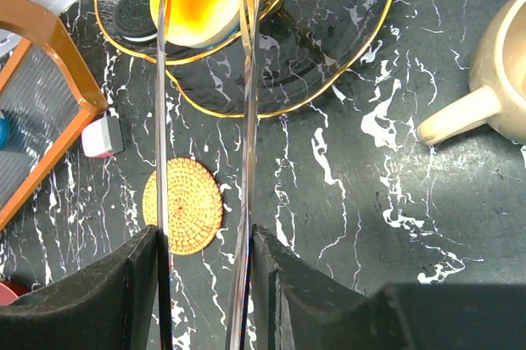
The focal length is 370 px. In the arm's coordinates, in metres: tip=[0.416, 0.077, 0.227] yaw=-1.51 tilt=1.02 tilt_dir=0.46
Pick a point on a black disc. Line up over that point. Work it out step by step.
Black disc: at (136, 29)
Spot straight below the gripper: (335, 214)
Error right in the picture ≈ -0.101 m
Error up in the picture ≈ 0.135 m
Picture right, in the arm's axes = (cos(yaw), sin(yaw)) = (cos(-1.51), sin(-1.51)) = (0.061, -0.998)
Picture up, in the arm's axes = (-sin(yaw), cos(yaw)) = (0.998, 0.061)
Move = error right · picture right + error up · picture up = -0.101 · (0.061, -0.998) + 0.135 · (0.998, 0.061) = (0.129, 0.109) m
New position = tip + move = (0.416, 0.077) + (0.129, 0.109) = (0.545, 0.186) m
Distance to move = √(0.129² + 0.109²) = 0.169 m
Lined up before the move (within 0.02 m)? 0.169 ≥ 0.02, so no
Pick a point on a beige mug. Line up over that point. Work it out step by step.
Beige mug: at (523, 100)
Spot straight below the gripper: (335, 214)
Error right in the picture ≈ 0.121 m
Error up in the picture ≈ 0.066 m
Picture right, in the arm's axes = (cos(yaw), sin(yaw)) = (cos(-1.51), sin(-1.51)) = (0.061, -0.998)
Picture up, in the arm's axes = (-sin(yaw), cos(yaw)) = (0.998, 0.061)
Move = error right · picture right + error up · picture up = 0.121 · (0.061, -0.998) + 0.066 · (0.998, 0.061) = (0.073, -0.117) m
New position = tip + move = (0.416, 0.077) + (0.073, -0.117) = (0.489, -0.040) m
Distance to move = √(0.073² + (-0.117)²) = 0.138 m
Lined up before the move (within 0.02 m)? 0.138 ≥ 0.02, so no
